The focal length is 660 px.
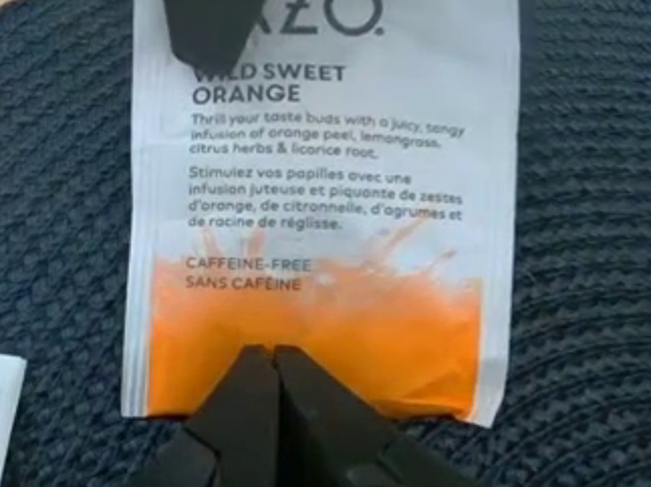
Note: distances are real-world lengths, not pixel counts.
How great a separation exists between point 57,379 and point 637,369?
0.102 meters

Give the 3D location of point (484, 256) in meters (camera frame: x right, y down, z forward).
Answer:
(0.027, 0.002, 0.121)

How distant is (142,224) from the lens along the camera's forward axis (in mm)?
113

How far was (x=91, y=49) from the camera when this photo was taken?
13.4 cm

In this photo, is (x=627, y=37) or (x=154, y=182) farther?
(x=627, y=37)

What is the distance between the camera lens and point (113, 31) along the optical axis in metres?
0.137

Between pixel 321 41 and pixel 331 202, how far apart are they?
0.029m

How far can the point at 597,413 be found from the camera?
12.1 centimetres

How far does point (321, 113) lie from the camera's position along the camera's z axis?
0.115m

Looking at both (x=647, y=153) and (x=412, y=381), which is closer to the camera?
(x=412, y=381)

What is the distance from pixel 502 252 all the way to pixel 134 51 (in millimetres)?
84

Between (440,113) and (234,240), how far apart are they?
0.043 metres

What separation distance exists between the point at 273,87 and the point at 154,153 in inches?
0.93

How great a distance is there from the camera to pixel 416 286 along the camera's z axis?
0.114 metres

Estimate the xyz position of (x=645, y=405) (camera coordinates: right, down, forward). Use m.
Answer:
(0.055, 0.029, 0.124)

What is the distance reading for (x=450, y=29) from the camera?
0.414ft

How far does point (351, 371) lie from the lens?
0.110m

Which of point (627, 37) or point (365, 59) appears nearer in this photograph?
point (365, 59)

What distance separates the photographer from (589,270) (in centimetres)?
13.3

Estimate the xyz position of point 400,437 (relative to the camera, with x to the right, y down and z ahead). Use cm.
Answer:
(0.8, 2.2, 7.7)

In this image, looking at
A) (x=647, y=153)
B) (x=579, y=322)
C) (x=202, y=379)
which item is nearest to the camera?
(x=202, y=379)

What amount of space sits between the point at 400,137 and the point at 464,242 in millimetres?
21

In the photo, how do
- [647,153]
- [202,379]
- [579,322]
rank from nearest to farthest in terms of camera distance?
[202,379]
[579,322]
[647,153]
